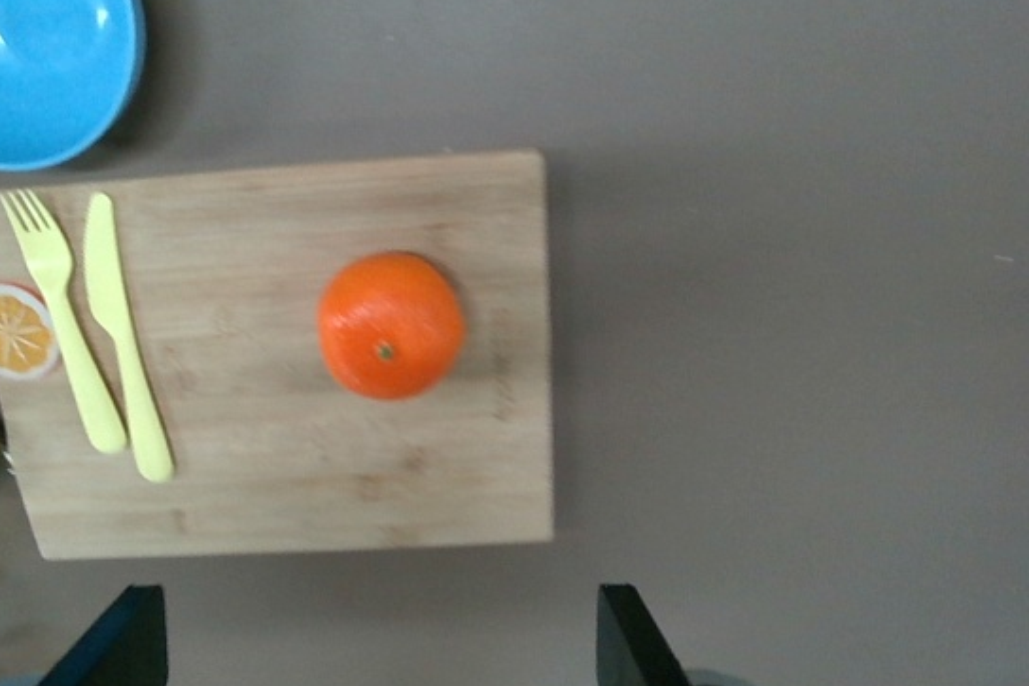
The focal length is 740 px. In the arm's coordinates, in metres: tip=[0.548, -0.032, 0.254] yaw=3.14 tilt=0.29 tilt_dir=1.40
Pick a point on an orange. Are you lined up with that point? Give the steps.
Orange: pixel (392, 324)
Where the gripper would land: (428, 292)
Offset right in the image ≈ -0.017 m
Offset up in the image ≈ -0.012 m
Image right, in the arm's axes = (cos(yaw), sin(yaw)) = (cos(3.14), sin(3.14)) = (-1.000, 0.002)
Image up, in the arm's axes = (-sin(yaw), cos(yaw)) = (-0.002, -1.000)
Move = offset right * image right + offset up * image up = -0.017 * (-1.000, 0.002) + (-0.012) * (-0.002, -1.000) = (0.017, 0.012) m
Target = tip + move = (0.548, -0.032) + (0.017, 0.012) = (0.565, -0.020) m
Length of the move = sqrt(0.017^2 + 0.012^2) = 0.021 m
Lined up (within 0.02 m)? 0.021 >= 0.02, so no
